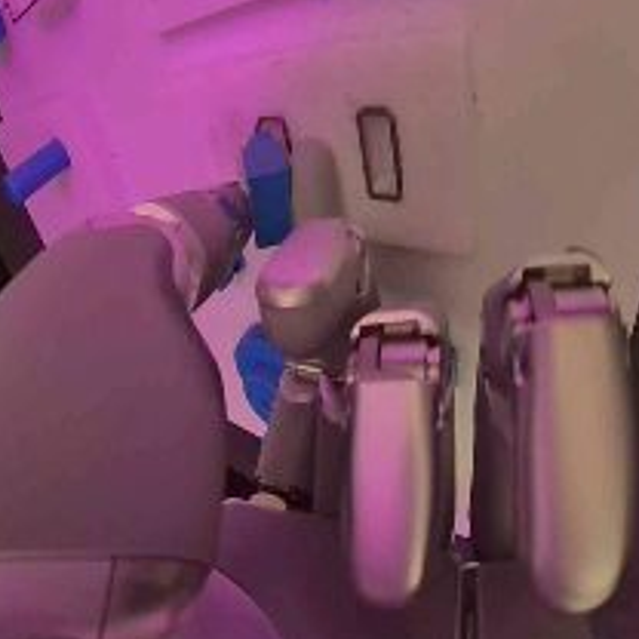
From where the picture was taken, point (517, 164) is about 10.8 cm away.
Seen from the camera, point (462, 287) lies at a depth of 14.0 cm.
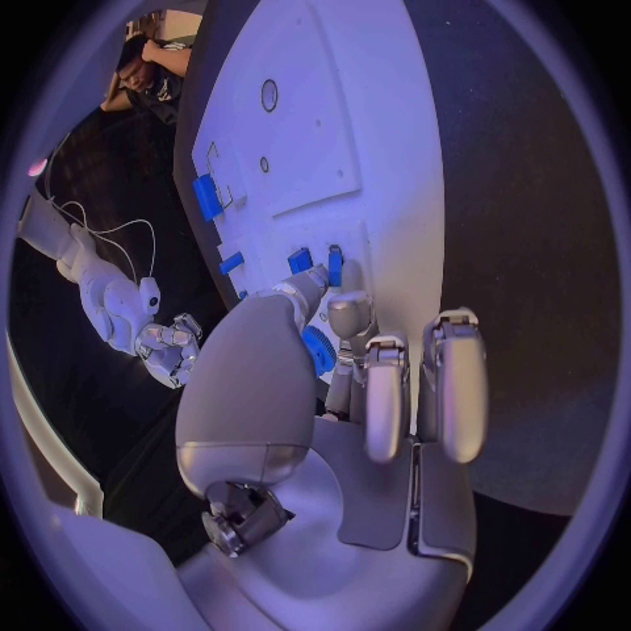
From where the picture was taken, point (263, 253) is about 22.9 cm away.
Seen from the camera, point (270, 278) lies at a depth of 25.2 cm.
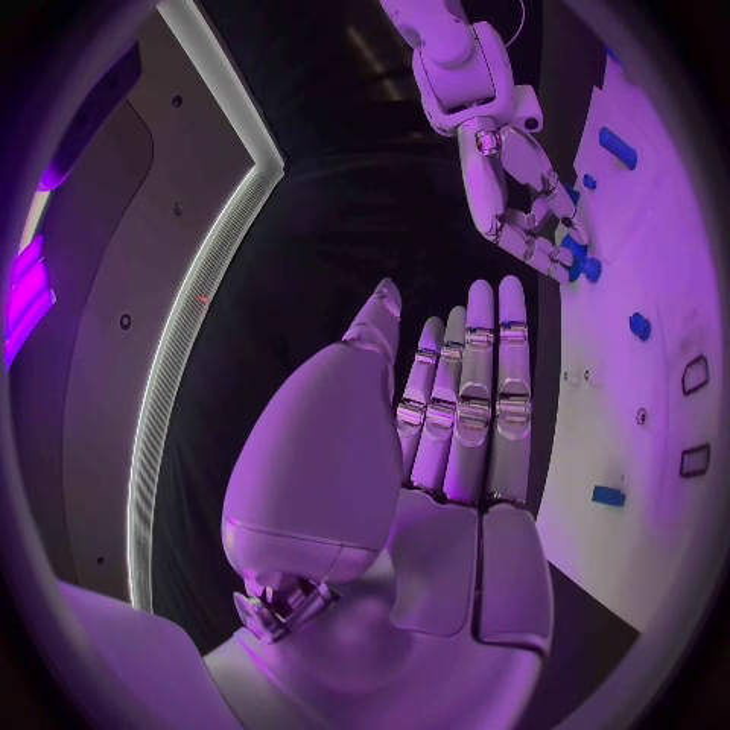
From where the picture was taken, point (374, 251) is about 70.9 cm away.
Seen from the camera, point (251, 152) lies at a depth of 95.3 cm.
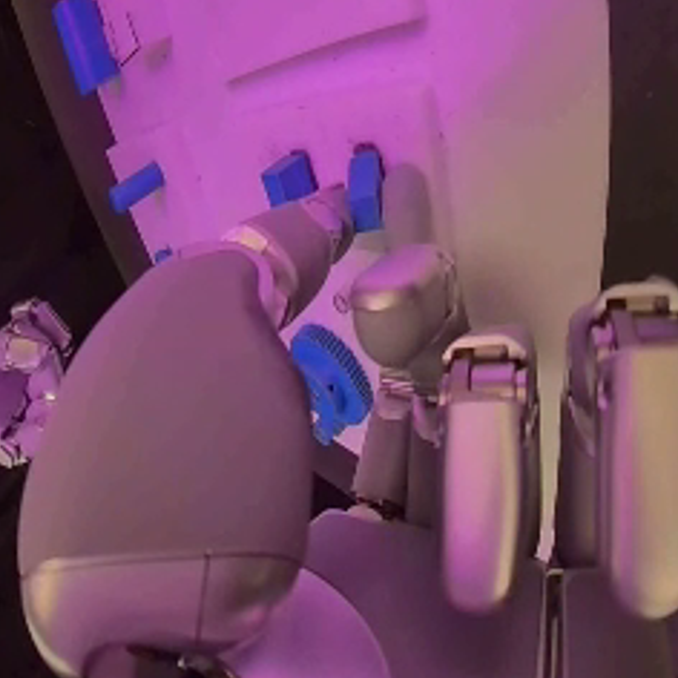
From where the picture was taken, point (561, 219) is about 10.9 cm away.
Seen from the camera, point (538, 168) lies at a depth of 10.5 cm.
